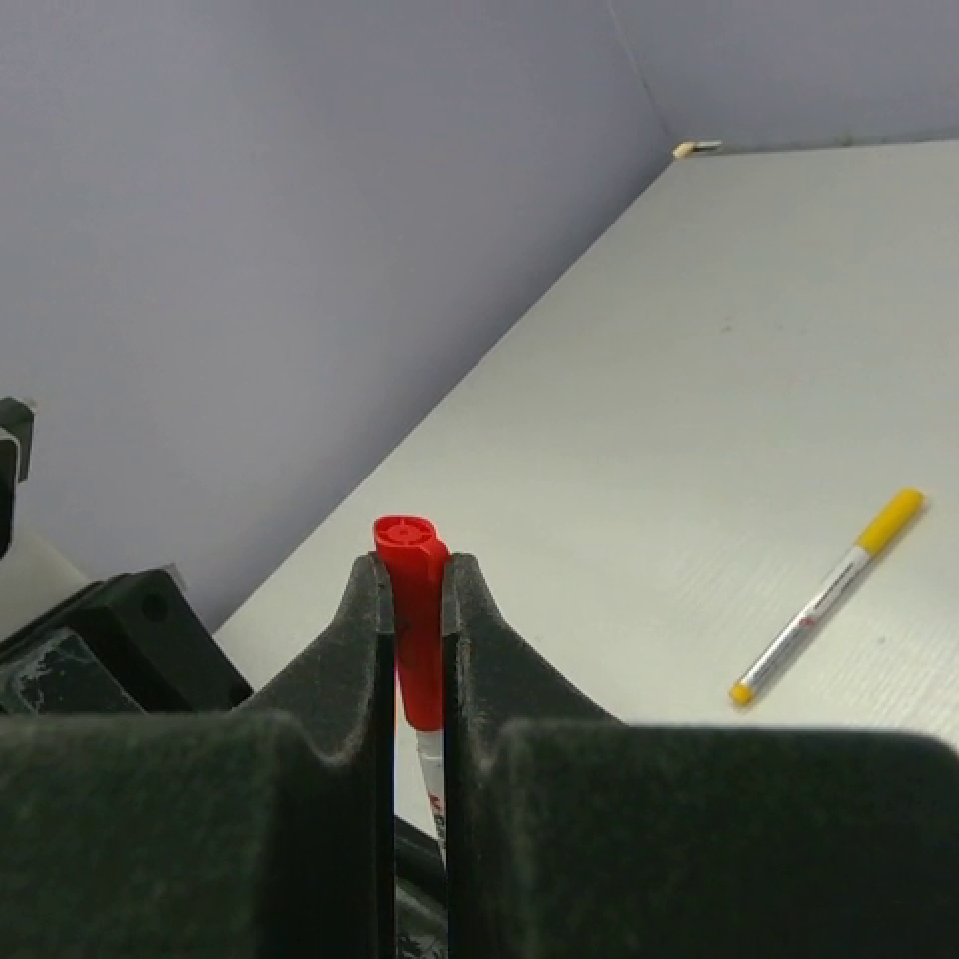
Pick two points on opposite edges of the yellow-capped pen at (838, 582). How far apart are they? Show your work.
Real span ≈ 14.2 cm
Endpoints: (736, 704), (915, 492)
Apparent span = √((915 - 736)² + (704 - 492)²) = 277 px
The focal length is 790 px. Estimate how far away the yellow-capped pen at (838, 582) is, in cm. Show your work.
Depth = focal length · real span / apparent span = 790 · 14.2 / 277 = 40.5 cm
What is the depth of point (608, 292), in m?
0.70
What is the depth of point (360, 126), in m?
0.67
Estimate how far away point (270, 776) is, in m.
0.04
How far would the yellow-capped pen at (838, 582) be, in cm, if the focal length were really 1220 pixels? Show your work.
Depth = focal length · real span / apparent span = 1220 · 14.2 / 277 = 62.5 cm
